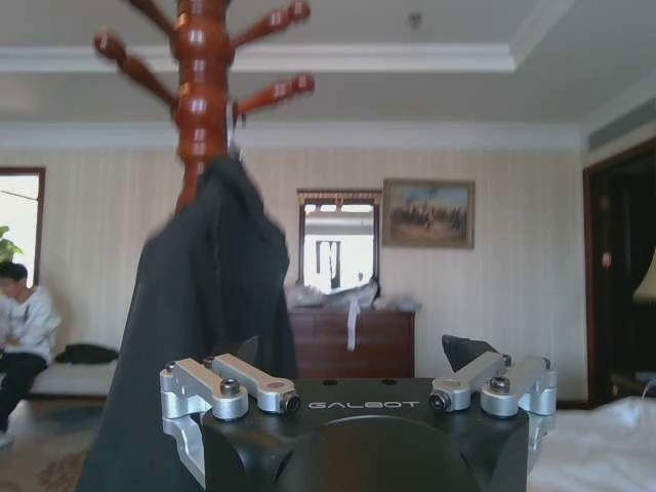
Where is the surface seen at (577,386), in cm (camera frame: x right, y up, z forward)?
(215.6, -117.9, 349.4)

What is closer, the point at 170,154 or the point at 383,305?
the point at 383,305

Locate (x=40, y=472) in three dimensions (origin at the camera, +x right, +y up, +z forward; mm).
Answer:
(-1649, -1256, 2286)

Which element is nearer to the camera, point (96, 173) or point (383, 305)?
point (383, 305)

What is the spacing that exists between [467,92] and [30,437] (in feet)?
13.078

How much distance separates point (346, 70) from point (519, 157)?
1.898m

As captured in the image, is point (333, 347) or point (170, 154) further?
point (170, 154)

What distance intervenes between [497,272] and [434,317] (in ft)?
2.289

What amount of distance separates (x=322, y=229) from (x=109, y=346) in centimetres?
219.1

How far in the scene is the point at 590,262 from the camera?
3.468 meters

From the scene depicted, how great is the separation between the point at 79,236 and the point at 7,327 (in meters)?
1.030

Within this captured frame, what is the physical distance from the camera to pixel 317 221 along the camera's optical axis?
11.844 feet

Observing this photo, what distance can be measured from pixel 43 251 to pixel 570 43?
447.9 centimetres

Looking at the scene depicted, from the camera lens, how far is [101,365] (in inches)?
127.21

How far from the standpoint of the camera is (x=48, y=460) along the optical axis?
7.925 ft

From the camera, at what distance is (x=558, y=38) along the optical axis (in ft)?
7.738

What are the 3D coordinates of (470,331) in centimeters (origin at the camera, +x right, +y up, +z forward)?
(124.2, -70.5, 355.3)

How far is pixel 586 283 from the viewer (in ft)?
11.567

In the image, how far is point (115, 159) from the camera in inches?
148.17

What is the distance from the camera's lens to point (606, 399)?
11.007ft

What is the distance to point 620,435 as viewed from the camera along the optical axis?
1.380 m
